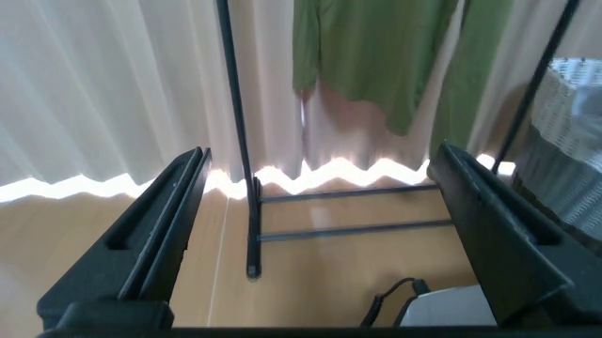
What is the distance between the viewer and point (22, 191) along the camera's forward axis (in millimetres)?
1147

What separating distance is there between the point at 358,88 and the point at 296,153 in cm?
38.7

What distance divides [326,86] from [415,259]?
56.6cm

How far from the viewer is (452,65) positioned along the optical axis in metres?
0.537

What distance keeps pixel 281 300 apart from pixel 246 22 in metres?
0.750

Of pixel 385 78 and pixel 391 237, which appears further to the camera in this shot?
pixel 391 237

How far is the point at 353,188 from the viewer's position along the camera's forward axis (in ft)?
3.649

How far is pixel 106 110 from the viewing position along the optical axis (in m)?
0.953

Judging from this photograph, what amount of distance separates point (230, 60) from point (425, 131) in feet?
2.239

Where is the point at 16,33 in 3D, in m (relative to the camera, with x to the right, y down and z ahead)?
(-0.735, -0.352, 0.806)

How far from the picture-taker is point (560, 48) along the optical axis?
2.863 feet

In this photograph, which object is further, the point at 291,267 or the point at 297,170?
the point at 297,170

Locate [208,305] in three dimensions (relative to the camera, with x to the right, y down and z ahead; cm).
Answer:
(-23.8, 36.8, 81.5)

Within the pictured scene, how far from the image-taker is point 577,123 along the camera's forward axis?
0.642m

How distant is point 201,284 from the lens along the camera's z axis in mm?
861

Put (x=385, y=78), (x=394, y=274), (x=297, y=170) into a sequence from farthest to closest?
(x=297, y=170), (x=394, y=274), (x=385, y=78)

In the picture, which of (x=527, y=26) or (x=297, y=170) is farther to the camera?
(x=297, y=170)

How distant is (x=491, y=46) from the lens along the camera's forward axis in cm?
50.4

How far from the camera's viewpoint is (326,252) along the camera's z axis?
0.920 metres

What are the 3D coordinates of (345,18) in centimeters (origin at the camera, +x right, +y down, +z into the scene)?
(10.6, -33.2, 67.9)

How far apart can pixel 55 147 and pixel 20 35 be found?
377 mm

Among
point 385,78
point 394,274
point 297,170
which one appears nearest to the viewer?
point 385,78

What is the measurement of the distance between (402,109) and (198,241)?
721 millimetres
